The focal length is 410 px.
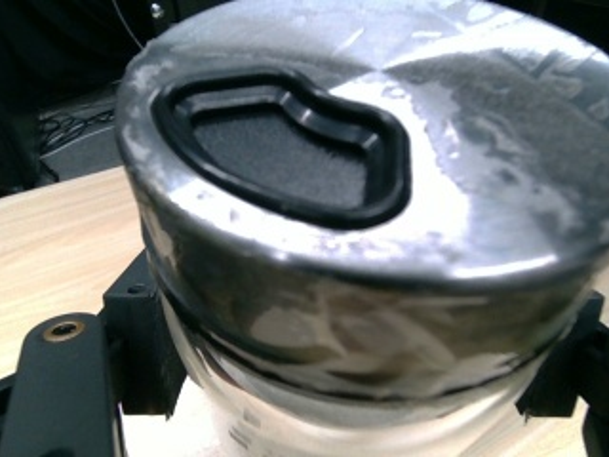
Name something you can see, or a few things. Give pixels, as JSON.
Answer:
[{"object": "silver lid", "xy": [370, 143]}]

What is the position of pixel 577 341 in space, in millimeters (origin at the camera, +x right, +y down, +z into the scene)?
(50, 21, 76)

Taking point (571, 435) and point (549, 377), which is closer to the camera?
point (549, 377)

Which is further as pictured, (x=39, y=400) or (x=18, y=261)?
(x=18, y=261)

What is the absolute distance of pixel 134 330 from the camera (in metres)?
0.07

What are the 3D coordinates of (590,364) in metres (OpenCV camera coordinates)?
(0.051, 0.024, 0.074)

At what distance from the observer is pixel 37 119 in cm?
180.3

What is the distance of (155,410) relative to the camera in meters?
0.08

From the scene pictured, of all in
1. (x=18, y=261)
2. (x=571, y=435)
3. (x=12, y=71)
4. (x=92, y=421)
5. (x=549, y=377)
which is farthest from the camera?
(x=12, y=71)

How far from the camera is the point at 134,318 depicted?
7.4cm

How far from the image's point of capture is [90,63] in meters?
1.85

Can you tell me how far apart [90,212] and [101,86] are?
1834mm

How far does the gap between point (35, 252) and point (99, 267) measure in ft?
0.22

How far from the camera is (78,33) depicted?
5.760ft

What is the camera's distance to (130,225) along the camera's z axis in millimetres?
373

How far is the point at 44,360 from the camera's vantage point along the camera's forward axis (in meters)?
0.06

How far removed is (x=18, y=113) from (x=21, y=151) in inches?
7.97

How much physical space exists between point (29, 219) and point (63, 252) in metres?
0.07
